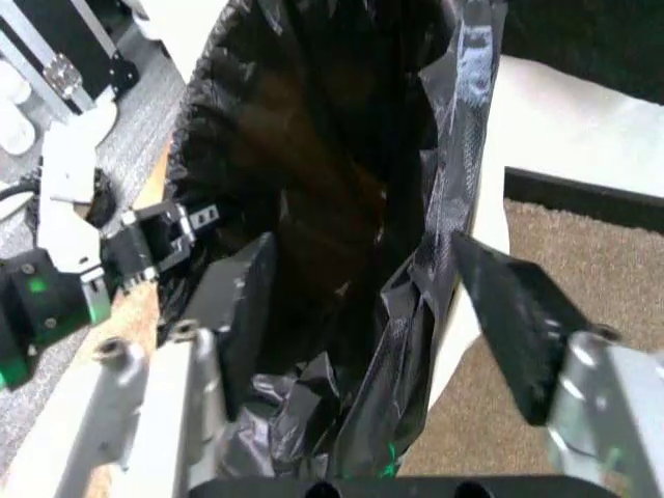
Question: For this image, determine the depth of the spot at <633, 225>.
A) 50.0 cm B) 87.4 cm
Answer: A

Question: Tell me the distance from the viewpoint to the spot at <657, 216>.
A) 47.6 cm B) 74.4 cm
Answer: A

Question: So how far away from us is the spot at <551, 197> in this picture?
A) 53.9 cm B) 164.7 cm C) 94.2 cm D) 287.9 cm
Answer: A

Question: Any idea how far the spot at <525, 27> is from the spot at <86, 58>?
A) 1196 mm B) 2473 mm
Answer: A

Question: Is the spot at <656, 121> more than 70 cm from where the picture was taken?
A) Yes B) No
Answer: B

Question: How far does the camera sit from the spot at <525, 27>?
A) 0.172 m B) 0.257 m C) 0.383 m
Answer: C

